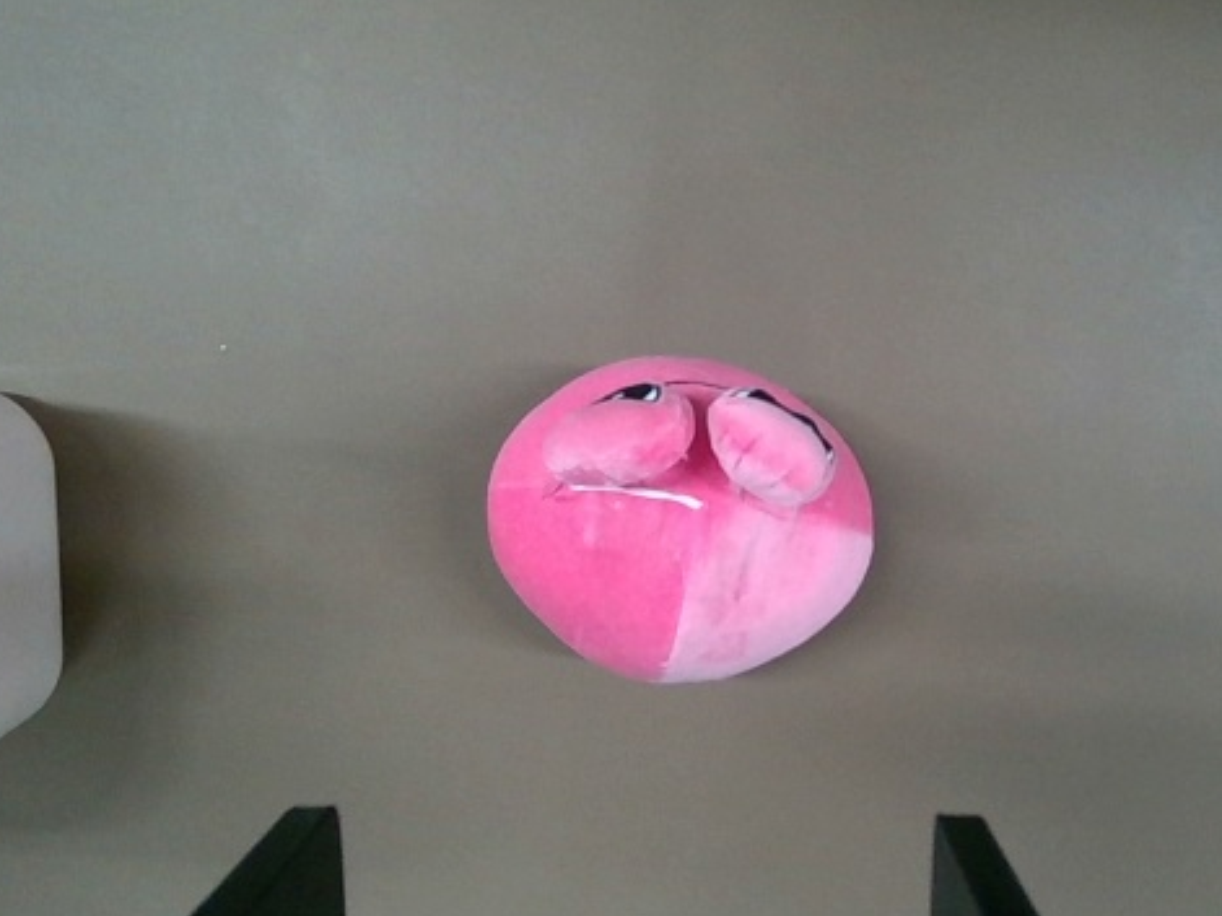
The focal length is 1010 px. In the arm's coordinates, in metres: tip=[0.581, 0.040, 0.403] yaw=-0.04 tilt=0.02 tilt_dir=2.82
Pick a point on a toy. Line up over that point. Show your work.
Toy: at (675, 509)
Where the gripper would land: (695, 547)
Gap right in the picture ≈ -0.009 m
Gap up in the picture ≈ 0.017 m
Picture right, in the arm's axes = (cos(yaw), sin(yaw)) = (cos(-0.04), sin(-0.04)) = (0.999, -0.040)
Picture up, in the arm's axes = (-sin(yaw), cos(yaw)) = (0.040, 0.999)
Move = gap right × picture right + gap up × picture up = -0.009 × (0.999, -0.040) + 0.017 × (0.040, 0.999) = (-0.008, 0.017) m
Target = tip + move = (0.581, 0.040) + (-0.008, 0.017) = (0.573, 0.057) m
Length of the move = √((-0.008)² + 0.017²) = 0.019 m
Lined up already (within 0.02 m)? 0.019 < 0.02, so yes
